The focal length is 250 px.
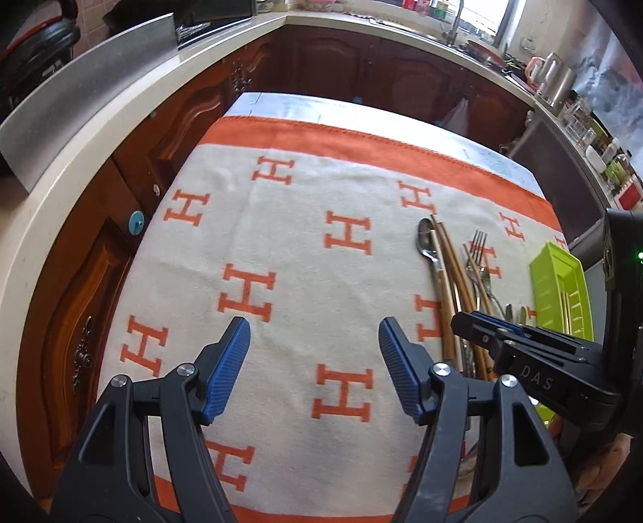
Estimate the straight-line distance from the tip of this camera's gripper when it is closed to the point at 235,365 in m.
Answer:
0.05

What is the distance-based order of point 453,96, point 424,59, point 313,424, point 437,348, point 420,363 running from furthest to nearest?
point 453,96, point 424,59, point 437,348, point 313,424, point 420,363

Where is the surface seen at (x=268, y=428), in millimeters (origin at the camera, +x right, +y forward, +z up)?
(-35, 150, -132)

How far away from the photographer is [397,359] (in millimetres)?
90

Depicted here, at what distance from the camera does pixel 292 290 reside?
8.19 inches

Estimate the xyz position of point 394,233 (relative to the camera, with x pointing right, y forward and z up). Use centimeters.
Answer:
(8.2, 24.8, 2.0)

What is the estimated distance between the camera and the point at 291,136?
31.0cm

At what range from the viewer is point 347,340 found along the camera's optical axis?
191 millimetres

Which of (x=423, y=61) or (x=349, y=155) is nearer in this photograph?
(x=349, y=155)

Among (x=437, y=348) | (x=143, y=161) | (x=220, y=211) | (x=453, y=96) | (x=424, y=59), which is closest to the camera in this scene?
(x=437, y=348)

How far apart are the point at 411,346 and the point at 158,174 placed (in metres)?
0.41

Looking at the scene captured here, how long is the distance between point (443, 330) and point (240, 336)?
183 mm

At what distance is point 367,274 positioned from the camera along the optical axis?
0.22 metres

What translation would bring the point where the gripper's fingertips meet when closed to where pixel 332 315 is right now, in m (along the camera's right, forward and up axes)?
(0.015, 0.070, -0.017)

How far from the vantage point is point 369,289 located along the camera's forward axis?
215 mm

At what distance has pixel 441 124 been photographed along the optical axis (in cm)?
85.0

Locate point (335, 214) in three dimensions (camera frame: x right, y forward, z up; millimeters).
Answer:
(21, 251, 39)

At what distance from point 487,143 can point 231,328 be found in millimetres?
1257

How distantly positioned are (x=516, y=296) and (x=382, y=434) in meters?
0.23

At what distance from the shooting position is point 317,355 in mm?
183

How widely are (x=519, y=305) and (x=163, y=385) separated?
1.119ft

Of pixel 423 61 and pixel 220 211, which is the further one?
pixel 423 61

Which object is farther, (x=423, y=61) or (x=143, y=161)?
(x=423, y=61)

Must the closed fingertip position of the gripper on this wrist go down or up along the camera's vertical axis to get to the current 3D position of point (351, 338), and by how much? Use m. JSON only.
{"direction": "down", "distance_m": 0.035}

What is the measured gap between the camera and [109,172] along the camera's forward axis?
0.21 metres

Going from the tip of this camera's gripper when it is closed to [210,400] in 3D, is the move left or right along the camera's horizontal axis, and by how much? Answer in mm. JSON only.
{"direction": "left", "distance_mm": 35}

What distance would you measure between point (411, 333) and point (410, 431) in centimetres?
8.9
